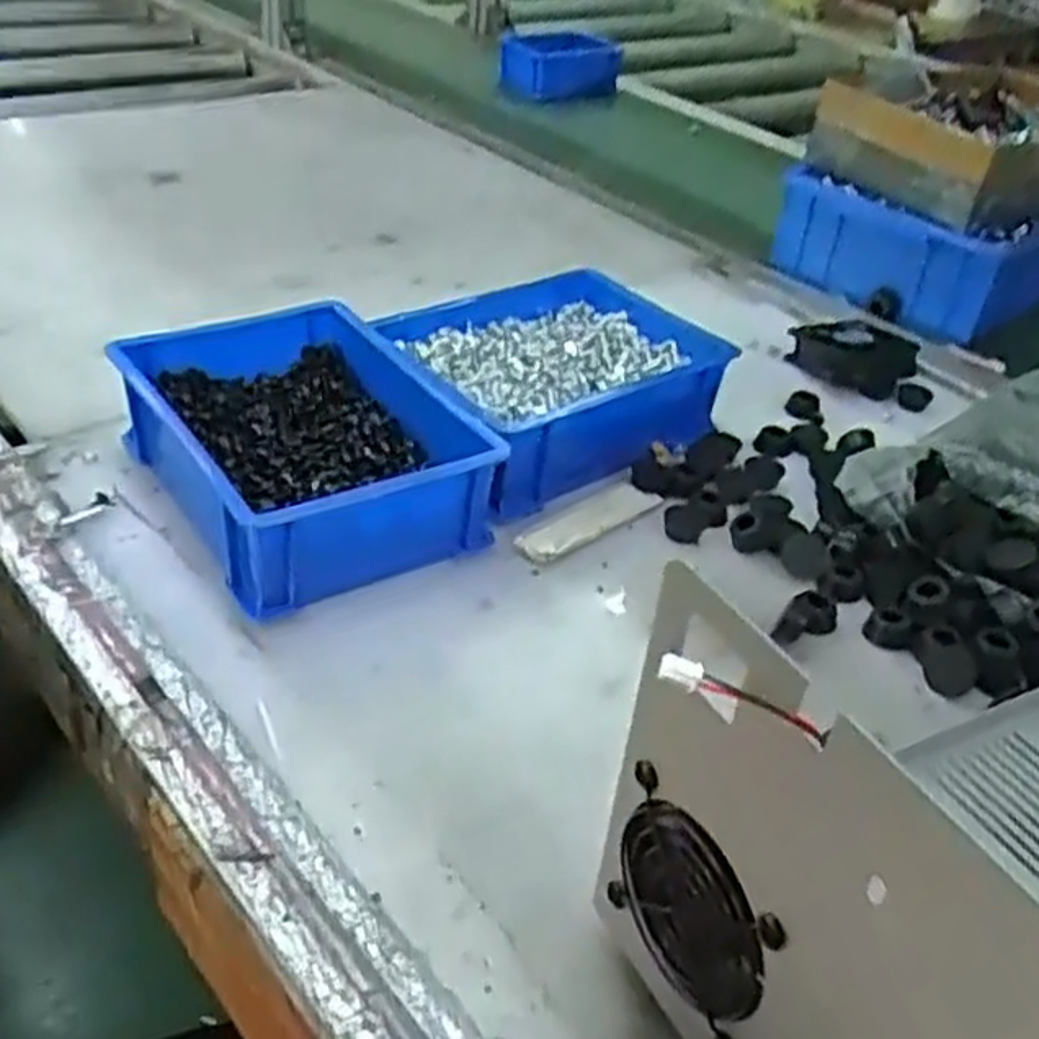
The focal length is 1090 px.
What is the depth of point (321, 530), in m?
0.561
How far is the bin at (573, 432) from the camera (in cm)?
68.3
